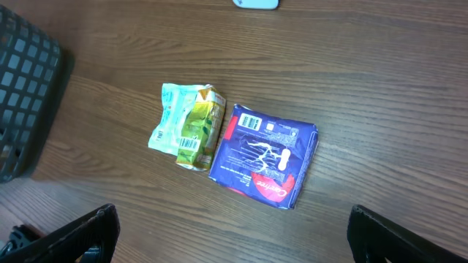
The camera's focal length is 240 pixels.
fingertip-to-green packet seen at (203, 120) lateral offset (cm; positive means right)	-5
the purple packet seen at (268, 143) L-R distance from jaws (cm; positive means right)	5
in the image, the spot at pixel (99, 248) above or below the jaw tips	below
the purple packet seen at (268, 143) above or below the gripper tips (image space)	above
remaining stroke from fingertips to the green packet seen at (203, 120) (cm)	28
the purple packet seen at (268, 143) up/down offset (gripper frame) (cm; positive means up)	-8
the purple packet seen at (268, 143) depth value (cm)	33
